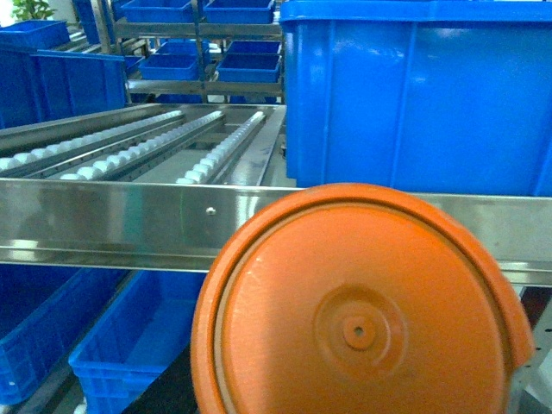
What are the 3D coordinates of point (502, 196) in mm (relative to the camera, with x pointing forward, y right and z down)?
(323, 206, -17)

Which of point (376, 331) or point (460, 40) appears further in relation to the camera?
point (460, 40)

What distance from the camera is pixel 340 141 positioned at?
0.33m

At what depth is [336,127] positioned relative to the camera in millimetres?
322

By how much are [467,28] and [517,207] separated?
16.9 centimetres

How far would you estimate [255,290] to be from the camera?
0.09m

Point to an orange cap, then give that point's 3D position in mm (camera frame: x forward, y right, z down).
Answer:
(357,311), at (87, 19, 24)

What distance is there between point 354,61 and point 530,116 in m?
0.17

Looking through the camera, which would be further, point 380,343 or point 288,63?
point 288,63

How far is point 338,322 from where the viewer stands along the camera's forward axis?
0.281 ft

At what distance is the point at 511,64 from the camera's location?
292mm

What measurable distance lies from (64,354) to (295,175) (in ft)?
2.62

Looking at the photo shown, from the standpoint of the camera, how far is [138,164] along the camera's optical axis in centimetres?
61.3

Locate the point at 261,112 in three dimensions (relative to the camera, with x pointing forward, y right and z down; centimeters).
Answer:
(113.4, -6.9, -33.5)

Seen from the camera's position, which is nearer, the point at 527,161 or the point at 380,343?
the point at 380,343

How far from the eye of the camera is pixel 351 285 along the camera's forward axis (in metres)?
0.09

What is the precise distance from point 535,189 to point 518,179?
0.058 feet

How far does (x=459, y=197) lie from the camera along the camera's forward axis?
32.3 cm
